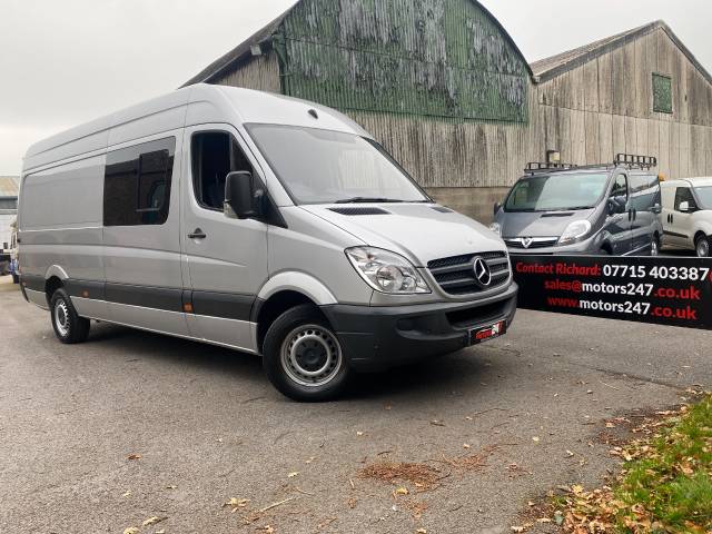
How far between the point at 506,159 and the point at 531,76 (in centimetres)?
286

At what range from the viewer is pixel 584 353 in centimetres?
638

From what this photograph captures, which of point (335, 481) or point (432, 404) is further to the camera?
point (432, 404)

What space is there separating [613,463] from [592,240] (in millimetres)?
5627

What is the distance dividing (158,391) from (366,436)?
2.35 meters

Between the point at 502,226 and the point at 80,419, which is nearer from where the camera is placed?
the point at 80,419

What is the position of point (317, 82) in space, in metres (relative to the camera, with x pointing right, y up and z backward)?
(-0.86, 4.12, -14.29)

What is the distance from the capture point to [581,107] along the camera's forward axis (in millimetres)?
21812

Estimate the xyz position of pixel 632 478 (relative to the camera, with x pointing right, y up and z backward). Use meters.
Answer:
(1.45, -1.11, -3.35)

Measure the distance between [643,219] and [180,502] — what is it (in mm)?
9456

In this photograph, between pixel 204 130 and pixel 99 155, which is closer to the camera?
pixel 204 130

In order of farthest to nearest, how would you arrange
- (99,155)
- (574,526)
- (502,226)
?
(502,226), (99,155), (574,526)

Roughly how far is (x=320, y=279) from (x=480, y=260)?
4.17ft

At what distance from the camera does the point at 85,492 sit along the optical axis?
3652 mm

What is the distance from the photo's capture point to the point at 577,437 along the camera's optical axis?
4098 mm

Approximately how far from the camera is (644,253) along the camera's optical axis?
35.5ft

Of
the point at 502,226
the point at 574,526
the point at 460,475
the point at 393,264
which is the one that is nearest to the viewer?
the point at 574,526

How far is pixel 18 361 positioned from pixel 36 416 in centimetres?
272

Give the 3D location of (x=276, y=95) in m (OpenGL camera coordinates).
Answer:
(-0.77, 1.67, -6.20)

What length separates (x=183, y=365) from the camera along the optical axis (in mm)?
6707

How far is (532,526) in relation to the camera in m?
3.03

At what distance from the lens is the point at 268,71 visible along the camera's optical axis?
45.9 ft

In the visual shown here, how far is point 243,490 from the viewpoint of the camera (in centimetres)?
358
